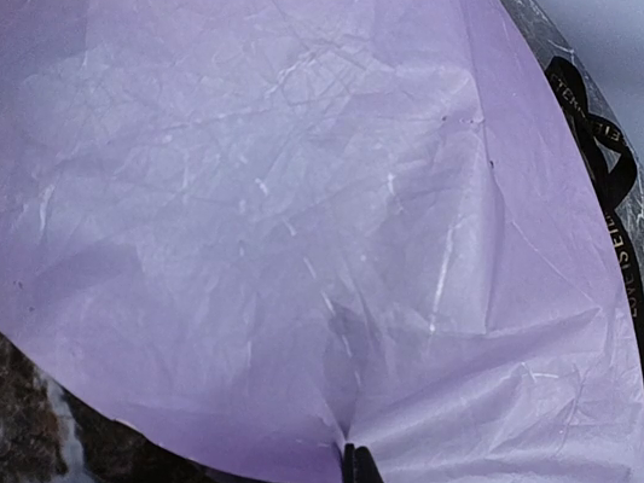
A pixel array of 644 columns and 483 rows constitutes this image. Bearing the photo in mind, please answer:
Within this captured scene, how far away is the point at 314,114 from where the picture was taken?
11.3 centimetres

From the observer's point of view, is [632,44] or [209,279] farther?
[632,44]

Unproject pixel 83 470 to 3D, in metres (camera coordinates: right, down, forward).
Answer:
(-0.051, 0.048, 0.068)

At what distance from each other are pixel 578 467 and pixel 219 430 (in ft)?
0.425

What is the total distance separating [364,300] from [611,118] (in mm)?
533

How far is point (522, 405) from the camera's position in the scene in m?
0.113

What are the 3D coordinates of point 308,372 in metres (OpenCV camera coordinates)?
(-0.003, 0.030, 0.091)

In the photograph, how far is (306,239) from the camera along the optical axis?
0.327 feet

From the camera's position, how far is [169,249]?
0.084 meters

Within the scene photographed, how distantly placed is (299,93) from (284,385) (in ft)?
0.259

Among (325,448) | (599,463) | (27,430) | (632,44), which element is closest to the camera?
(27,430)

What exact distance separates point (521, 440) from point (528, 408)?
0.010 meters

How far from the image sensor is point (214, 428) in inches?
3.06

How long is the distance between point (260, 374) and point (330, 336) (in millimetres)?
19

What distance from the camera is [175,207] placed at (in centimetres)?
8.7

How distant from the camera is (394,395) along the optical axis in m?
0.099

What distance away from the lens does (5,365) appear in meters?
0.067

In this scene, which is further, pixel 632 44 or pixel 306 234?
pixel 632 44

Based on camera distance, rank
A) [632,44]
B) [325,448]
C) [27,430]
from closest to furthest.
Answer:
[27,430] → [325,448] → [632,44]

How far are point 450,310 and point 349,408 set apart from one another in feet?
0.120

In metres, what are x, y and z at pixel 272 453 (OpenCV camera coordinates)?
(-0.011, 0.047, 0.083)

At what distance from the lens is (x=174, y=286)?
0.268ft

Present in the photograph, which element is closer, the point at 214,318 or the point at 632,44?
the point at 214,318
